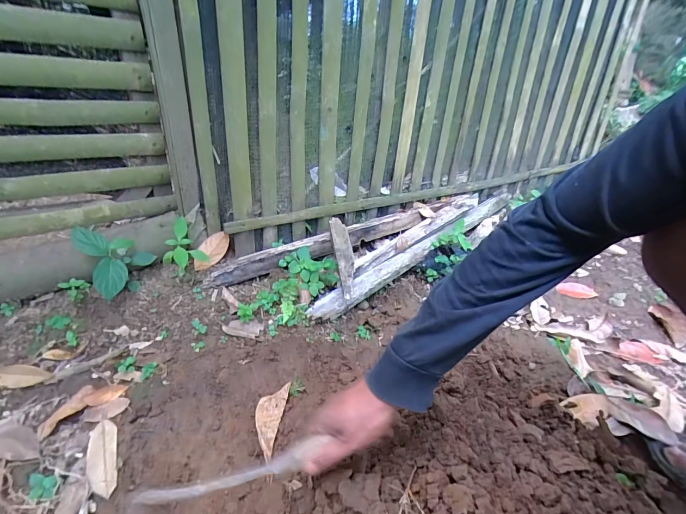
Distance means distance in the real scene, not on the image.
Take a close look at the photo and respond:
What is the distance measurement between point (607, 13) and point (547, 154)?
1.568 feet

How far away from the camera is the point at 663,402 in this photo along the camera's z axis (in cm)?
57.1

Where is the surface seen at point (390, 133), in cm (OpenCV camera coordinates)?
(13.0, -33.9, 93.2)

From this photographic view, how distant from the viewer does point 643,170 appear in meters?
0.268

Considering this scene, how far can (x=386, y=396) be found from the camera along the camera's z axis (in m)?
0.382

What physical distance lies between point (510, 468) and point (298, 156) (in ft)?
2.374

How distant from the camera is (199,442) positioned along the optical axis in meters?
0.524

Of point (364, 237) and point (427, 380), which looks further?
point (364, 237)

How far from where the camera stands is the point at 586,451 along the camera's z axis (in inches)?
19.54

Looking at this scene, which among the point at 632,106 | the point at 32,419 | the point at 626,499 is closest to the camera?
the point at 626,499

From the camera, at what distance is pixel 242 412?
0.572 metres

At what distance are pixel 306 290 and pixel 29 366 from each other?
1.588 ft

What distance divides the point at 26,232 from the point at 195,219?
29.6cm

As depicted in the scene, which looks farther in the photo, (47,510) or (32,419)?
(32,419)

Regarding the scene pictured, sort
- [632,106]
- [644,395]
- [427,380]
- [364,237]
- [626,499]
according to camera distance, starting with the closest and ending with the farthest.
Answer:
[427,380], [626,499], [644,395], [364,237], [632,106]

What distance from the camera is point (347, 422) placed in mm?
390

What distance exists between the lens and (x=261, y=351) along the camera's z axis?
0.626m

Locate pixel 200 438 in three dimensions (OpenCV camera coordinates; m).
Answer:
(-0.222, 0.283, 0.528)

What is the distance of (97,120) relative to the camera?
0.648 meters

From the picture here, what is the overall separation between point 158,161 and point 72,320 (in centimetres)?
35.6

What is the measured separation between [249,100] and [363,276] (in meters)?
0.445

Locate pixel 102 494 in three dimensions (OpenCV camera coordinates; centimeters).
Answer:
(-29.4, 29.1, 41.5)

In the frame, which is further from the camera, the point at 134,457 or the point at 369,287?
the point at 369,287
